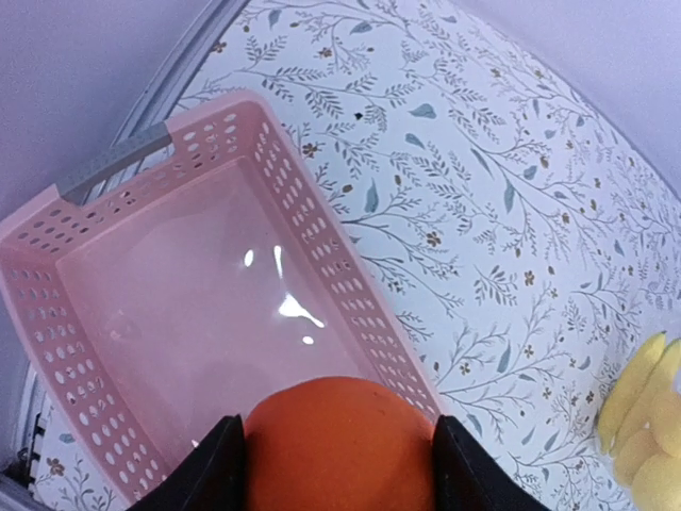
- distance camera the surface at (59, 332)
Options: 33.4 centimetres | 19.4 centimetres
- 19.4 centimetres
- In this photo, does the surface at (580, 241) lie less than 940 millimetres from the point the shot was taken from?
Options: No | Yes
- Yes
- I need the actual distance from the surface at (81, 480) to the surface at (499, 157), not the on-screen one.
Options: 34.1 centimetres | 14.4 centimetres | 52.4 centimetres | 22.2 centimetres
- 52.4 centimetres
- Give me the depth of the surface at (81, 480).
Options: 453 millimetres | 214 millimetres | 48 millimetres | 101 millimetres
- 214 millimetres
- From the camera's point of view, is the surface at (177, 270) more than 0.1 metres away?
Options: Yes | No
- Yes
